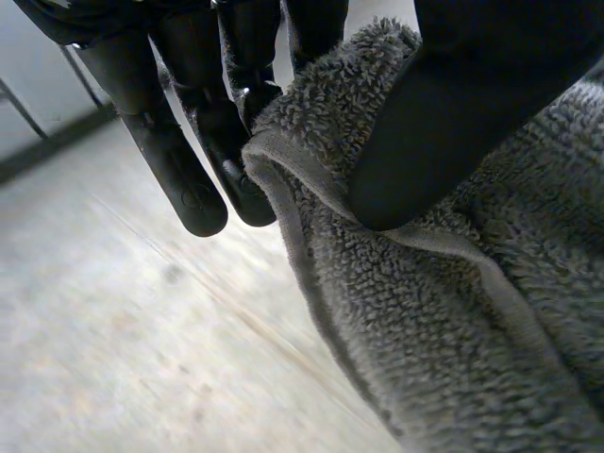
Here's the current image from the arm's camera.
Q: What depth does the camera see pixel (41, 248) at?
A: 36.8 in
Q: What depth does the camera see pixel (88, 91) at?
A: 48.8 in
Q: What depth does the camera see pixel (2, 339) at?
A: 30.2 in
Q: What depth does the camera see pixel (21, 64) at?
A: 43.2 in
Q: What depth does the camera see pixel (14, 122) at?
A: 45.9 in
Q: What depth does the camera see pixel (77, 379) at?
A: 26.7 in
